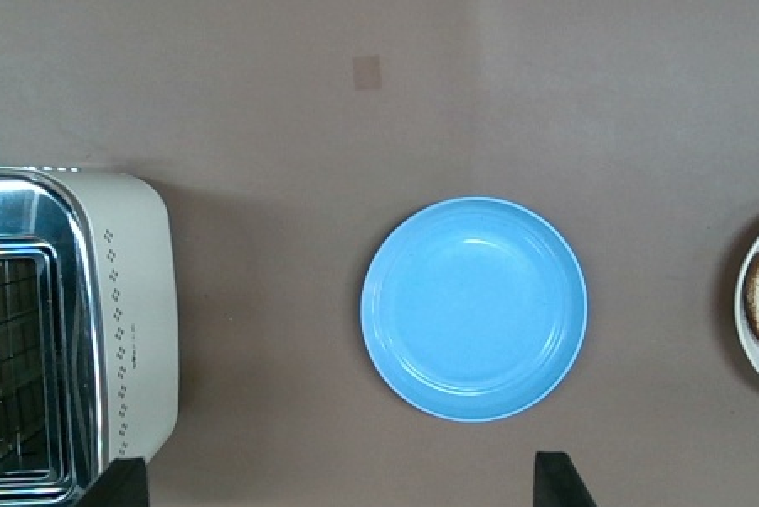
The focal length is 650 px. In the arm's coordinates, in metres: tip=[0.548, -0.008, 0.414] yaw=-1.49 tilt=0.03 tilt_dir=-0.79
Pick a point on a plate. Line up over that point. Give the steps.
Plate: at (473, 307)
Going straight down, the gripper lands at: (367, 259)
Gap right in the picture ≈ 0.094 m
Gap up in the picture ≈ -0.045 m
Picture right, in the arm's axes = (cos(yaw), sin(yaw)) = (cos(-1.49), sin(-1.49)) = (0.081, -0.997)
Picture up, in the arm's axes = (-sin(yaw), cos(yaw)) = (0.997, 0.081)
Move = gap right × picture right + gap up × picture up = 0.094 × (0.081, -0.997) + (-0.045) × (0.997, 0.081) = (-0.037, -0.097) m
Goal = tip + move = (0.548, -0.008) + (-0.037, -0.097) = (0.511, -0.105) m
Length of the move = √((-0.037)² + (-0.097)²) = 0.104 m
Lined up before moving (within 0.02 m)? 0.104 ≥ 0.02, so no
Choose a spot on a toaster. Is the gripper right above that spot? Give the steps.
Toaster: at (51, 256)
Going straight down, the gripper lands at: (367, 259)
Gap right in the picture ≈ -0.191 m
Gap up in the picture ≈ 0.028 m
Picture right, in the arm's axes = (cos(yaw), sin(yaw)) = (cos(-1.49), sin(-1.49)) = (0.081, -0.997)
Picture up, in the arm's axes = (-sin(yaw), cos(yaw)) = (0.997, 0.081)
Move = gap right × picture right + gap up × picture up = -0.191 × (0.081, -0.997) + 0.028 × (0.997, 0.081) = (0.012, 0.193) m
Goal = tip + move = (0.548, -0.008) + (0.012, 0.193) = (0.560, 0.185) m
Length of the move = √(0.012² + 0.193²) = 0.193 m
Lined up (within 0.02 m)? 0.193 ≥ 0.02, so no
